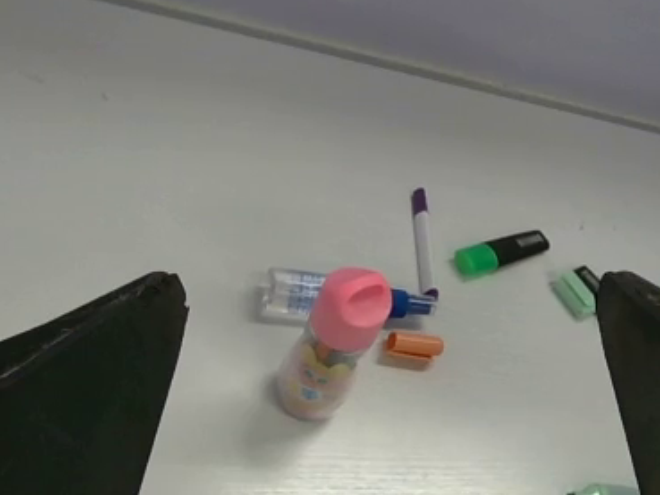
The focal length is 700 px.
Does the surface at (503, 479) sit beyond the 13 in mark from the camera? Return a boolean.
True
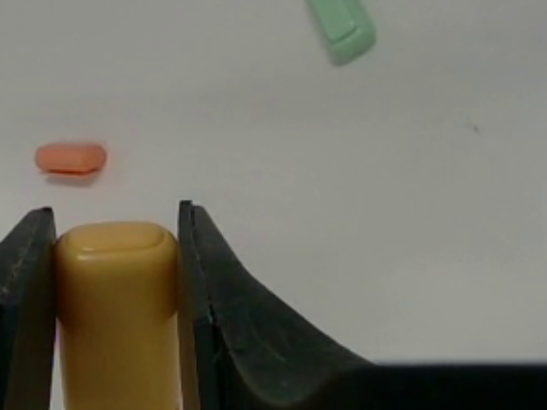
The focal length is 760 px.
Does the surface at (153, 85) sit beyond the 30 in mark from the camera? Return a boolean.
False
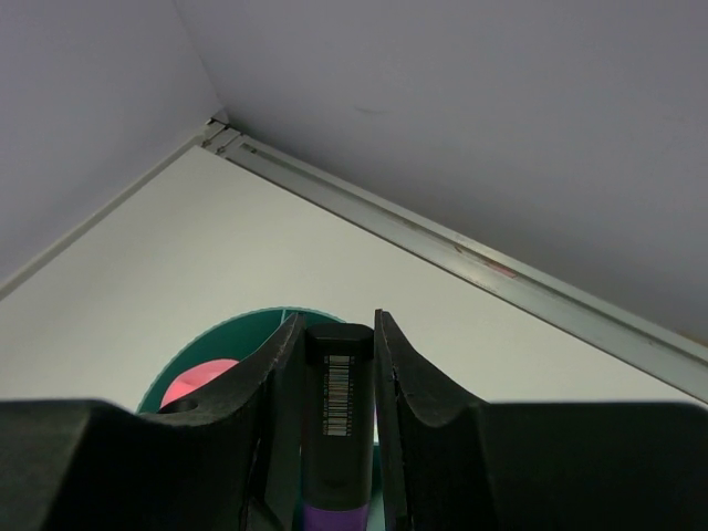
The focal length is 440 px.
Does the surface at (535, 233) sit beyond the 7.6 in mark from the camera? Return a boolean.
True
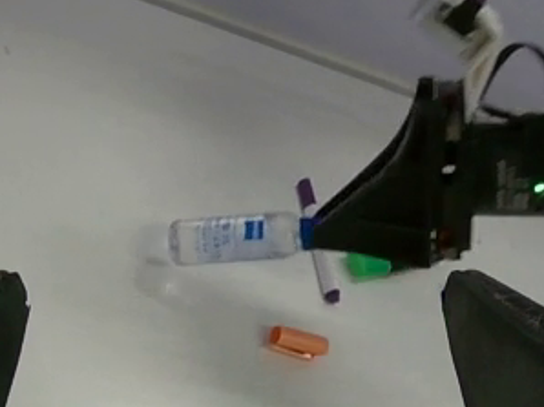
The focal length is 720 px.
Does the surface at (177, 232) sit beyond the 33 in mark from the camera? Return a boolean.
False
